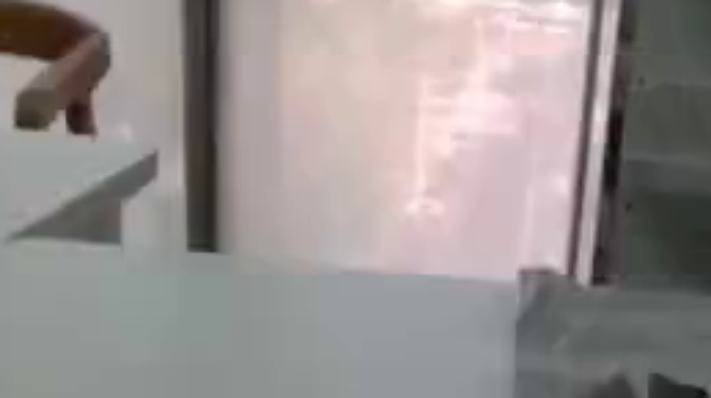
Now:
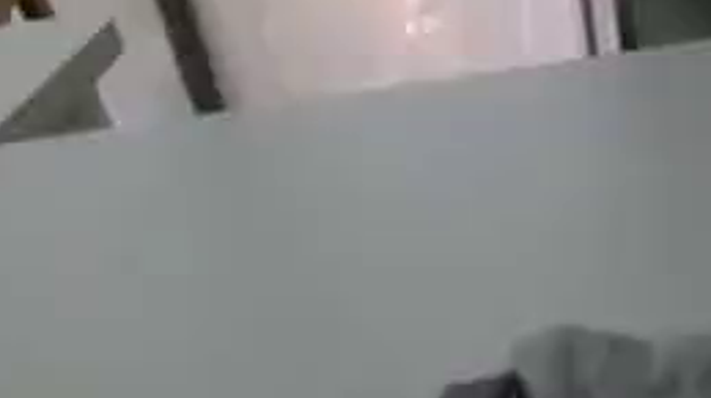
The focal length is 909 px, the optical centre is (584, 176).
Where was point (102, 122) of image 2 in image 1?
[116, 238]
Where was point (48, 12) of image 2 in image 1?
[91, 124]
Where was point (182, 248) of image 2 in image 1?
[171, 367]
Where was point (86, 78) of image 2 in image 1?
[117, 196]
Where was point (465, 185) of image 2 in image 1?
[420, 372]
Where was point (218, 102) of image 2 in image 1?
[209, 232]
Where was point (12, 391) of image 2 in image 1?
out of view
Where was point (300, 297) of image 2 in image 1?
out of view
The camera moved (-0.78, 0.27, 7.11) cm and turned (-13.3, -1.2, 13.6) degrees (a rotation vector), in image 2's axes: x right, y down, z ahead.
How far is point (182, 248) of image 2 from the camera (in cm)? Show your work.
Same point in image 1: (171, 367)
Lens distortion: small
With the camera's turn undone = (171, 367) rotated by (13.3, 1.2, -13.6) degrees = (236, 240)
Parallax in x = 236 - 182 = 54 px
Pixels from centre = 236 - 584 = -348 px
Depth = (focal length * move right - pixels from centre * move ahead) / parallax = (909 * (-0.78) - (-348) * 7.11) / 54 = (-709.02 - (-2474.28)) / 54 = 1765.26 / 54 = 32.7 cm
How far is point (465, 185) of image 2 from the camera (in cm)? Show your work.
Same point in image 1: (420, 372)
Lens distortion: small
With the camera's turn undone = (420, 372) rotated by (13.3, 1.2, -13.6) degrees = (468, 189)
Parallax in y = 189 - 185 = 4 px, too small to triangulate
Estimated depth: about 34.1 cm
